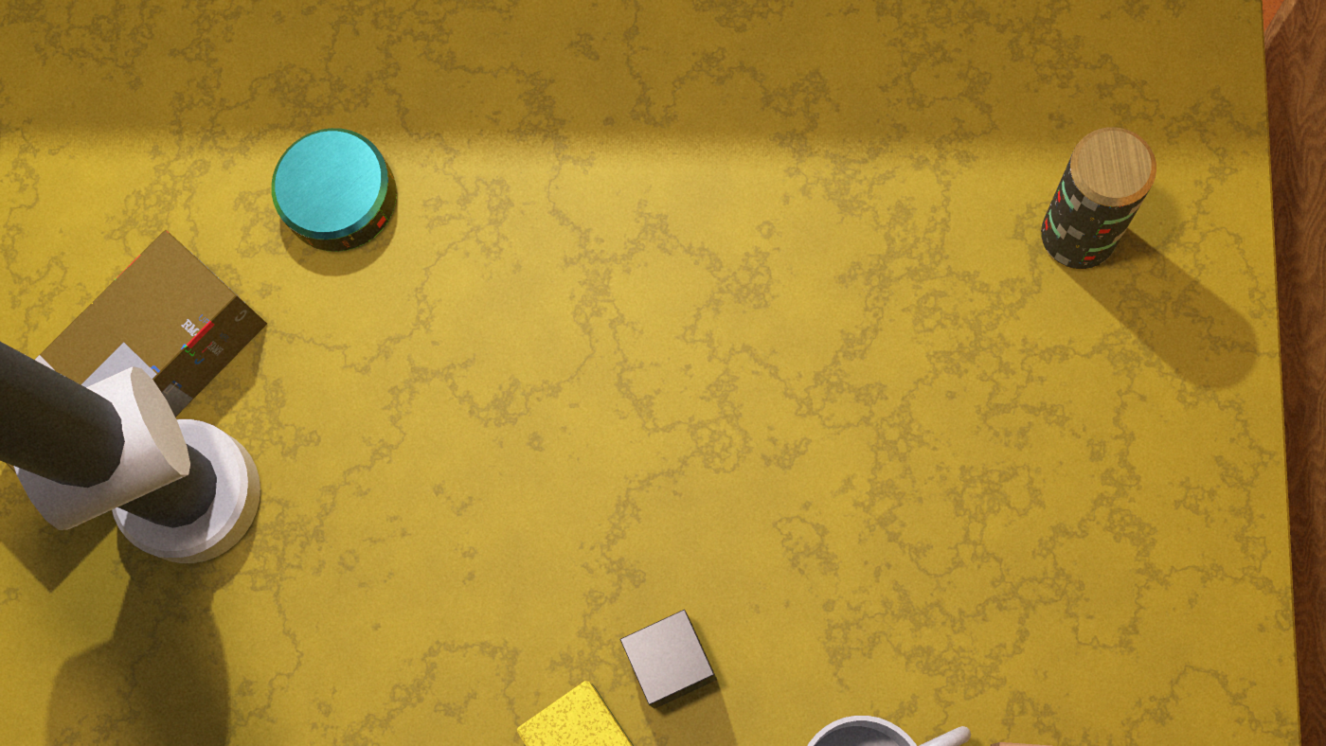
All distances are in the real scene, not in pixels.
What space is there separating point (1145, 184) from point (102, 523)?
2.435ft

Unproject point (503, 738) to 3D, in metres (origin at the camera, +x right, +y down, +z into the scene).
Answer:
(-0.107, 0.245, 1.094)

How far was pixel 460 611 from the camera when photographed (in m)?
1.12

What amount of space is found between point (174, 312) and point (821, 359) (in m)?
0.45

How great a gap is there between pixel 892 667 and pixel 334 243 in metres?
0.49

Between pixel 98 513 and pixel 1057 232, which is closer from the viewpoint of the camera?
pixel 98 513

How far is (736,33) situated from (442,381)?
336 mm

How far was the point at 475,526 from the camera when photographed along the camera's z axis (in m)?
1.13

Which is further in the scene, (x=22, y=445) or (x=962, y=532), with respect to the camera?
(x=962, y=532)

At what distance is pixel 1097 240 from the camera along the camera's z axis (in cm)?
108.3

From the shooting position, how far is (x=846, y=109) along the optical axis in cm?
118.8

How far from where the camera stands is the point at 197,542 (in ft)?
3.63

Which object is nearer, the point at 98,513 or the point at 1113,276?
the point at 98,513

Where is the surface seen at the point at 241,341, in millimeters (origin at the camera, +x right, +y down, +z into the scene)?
(-300, -23, 1167)

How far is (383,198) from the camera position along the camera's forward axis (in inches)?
45.83

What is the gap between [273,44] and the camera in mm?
1237

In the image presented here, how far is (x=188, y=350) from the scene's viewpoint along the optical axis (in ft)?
3.65
